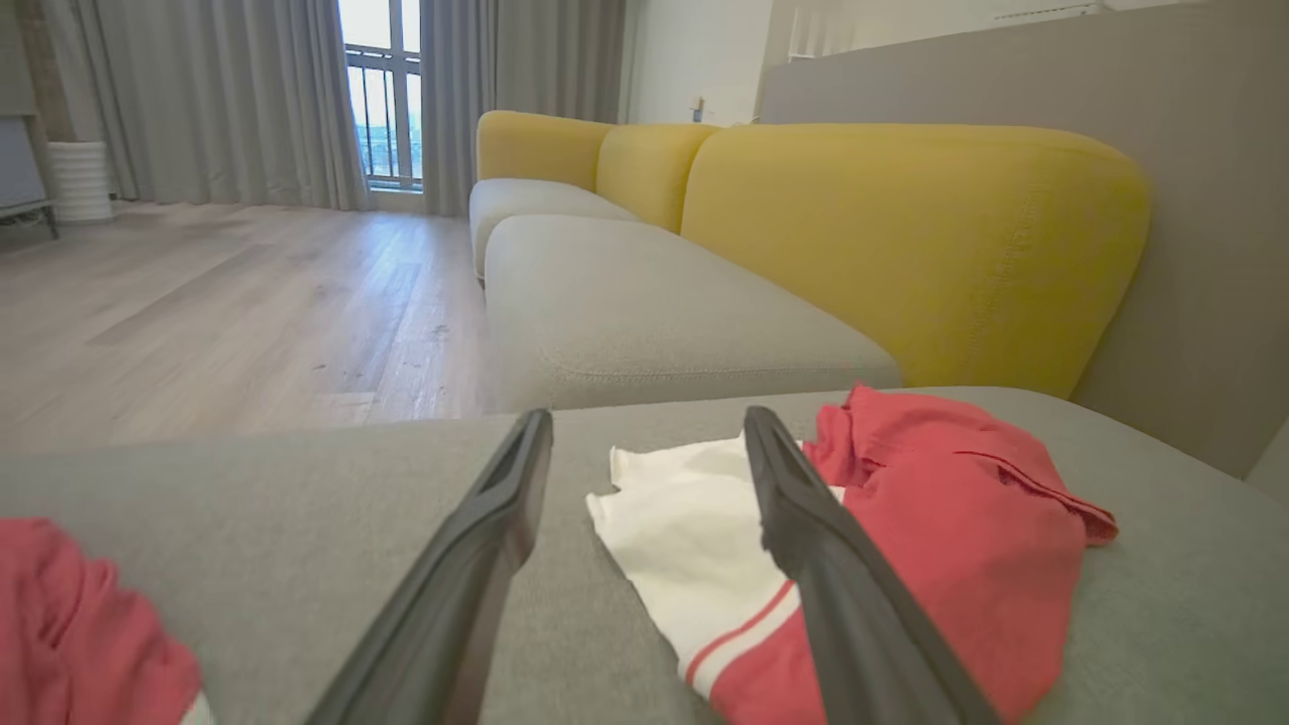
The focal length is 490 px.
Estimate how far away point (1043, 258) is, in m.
0.639
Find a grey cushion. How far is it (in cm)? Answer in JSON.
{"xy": [632, 320], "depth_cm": 65.5}
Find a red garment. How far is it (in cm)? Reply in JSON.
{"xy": [114, 661], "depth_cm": 15.3}
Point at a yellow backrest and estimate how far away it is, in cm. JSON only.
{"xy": [951, 233], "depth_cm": 70.2}
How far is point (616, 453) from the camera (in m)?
0.318
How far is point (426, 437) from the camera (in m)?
0.341
